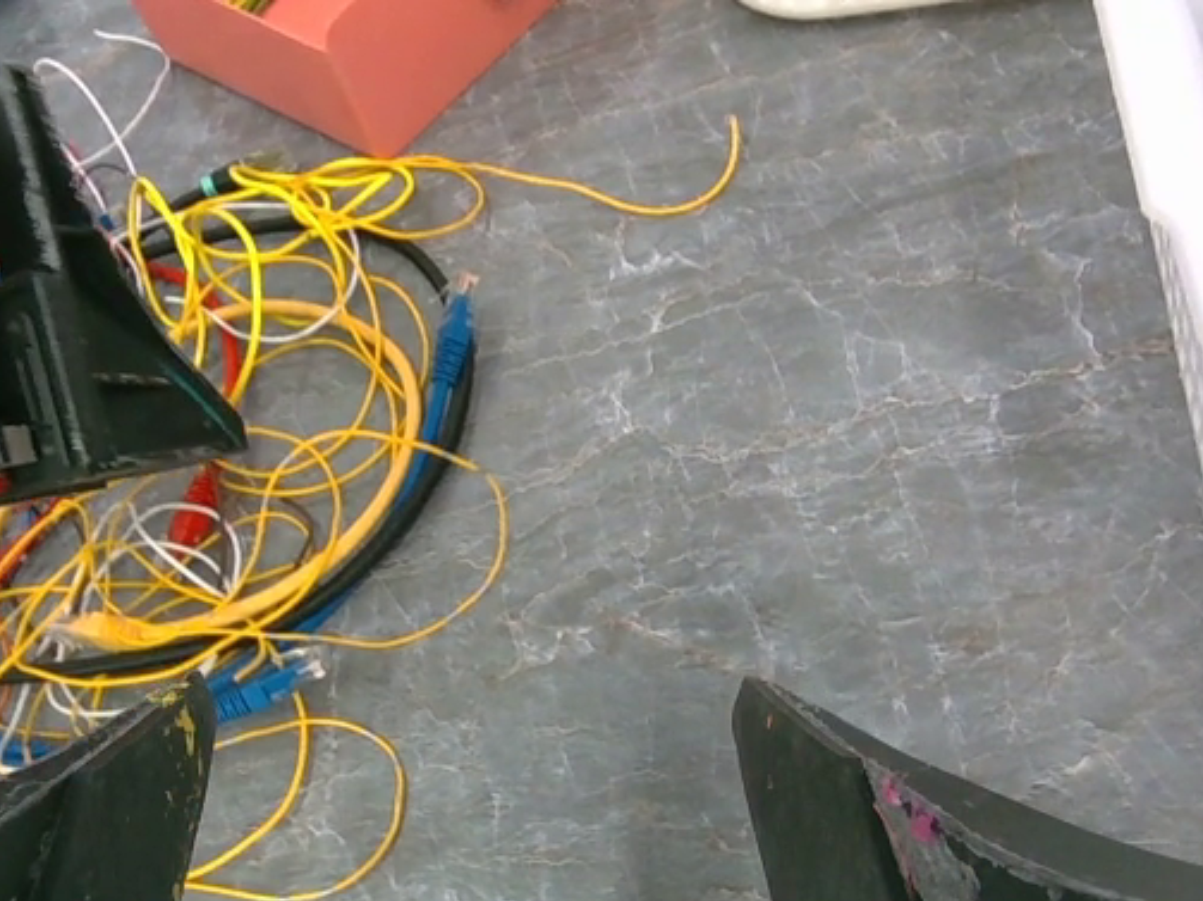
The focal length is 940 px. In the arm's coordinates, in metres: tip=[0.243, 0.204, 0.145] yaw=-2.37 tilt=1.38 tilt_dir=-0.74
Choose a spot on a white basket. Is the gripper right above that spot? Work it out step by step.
White basket: pixel (1185, 53)
Going straight down, the gripper lands at: (619, 868)
Gap right in the picture ≈ 0.152 m
Gap up in the picture ≈ 0.140 m
Picture right, in the arm's axes = (cos(yaw), sin(yaw)) = (cos(-2.37), sin(-2.37)) = (-0.717, -0.697)
Picture up, in the arm's axes = (-sin(yaw), cos(yaw)) = (0.697, -0.717)
Move = gap right × picture right + gap up × picture up = 0.152 × (-0.717, -0.697) + 0.140 × (0.697, -0.717) = (-0.011, -0.206) m
Goal = tip + move = (0.243, 0.204) + (-0.011, -0.206) = (0.232, -0.002) m
Distance to move = √((-0.011)² + (-0.206)²) = 0.206 m
Lined up (within 0.02 m)? 0.206 ≥ 0.02, so no
